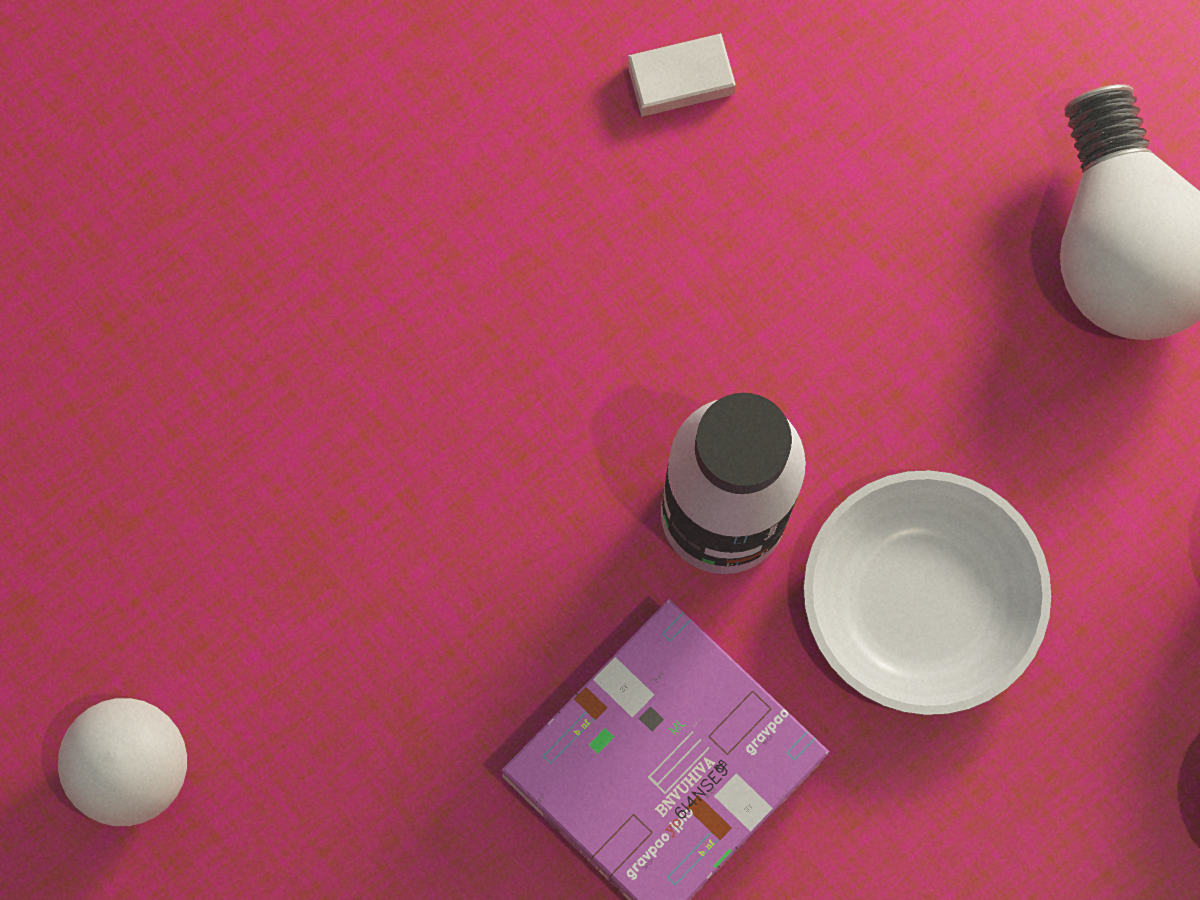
Operator: depth from camera for the block at x=681, y=75
No need to be exact. Reply in plain English.
Robot: 106 cm, roughly.
Operator: What's the depth to point x=599, y=331? No need to be exact. Reply in plain English.
Robot: It's roughly 105 cm from the lens.
Operator: Tell me the distance between the block at x=681, y=75 and the box at x=664, y=761. No need to be exact. Reply in plain English.
Robot: I get 25 cm.
Operator: Distance of the bulb at x=1129, y=225 from the lens? No need to be exact. Reply in plain English.
Robot: 101 cm.
Operator: need distance the bottle at x=731, y=483 to point x=897, y=498
No need to be exact. Reply in plain English.
Robot: My estimate is 12 cm.
Operator: Can you tell how far point x=195, y=595 is from the camera? No need to be exact. Reply in plain English.
Robot: 103 cm.
Operator: What's the z-distance of point x=76, y=298 from the camera? No need to be exact. Reply in plain English.
Robot: It's 105 cm away.
Operator: Estimate the true distance between point x=195, y=595 and the bulb at x=1129, y=225. No need to be exact. Reply in plain English.
Robot: About 35 cm, straight-line.
